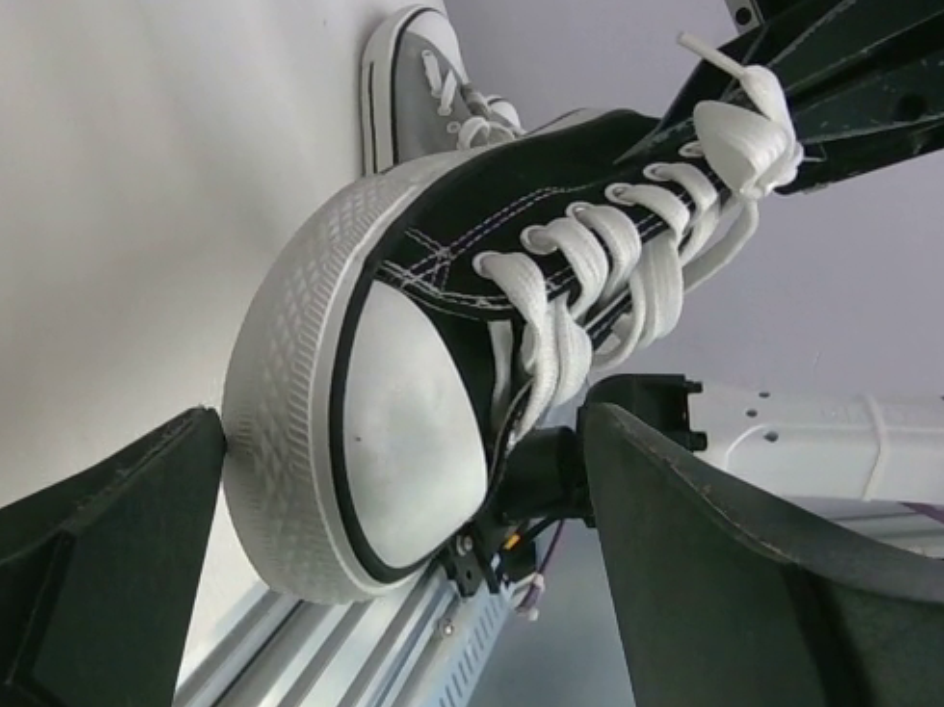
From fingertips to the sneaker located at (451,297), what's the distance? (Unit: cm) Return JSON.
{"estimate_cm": 3.8}
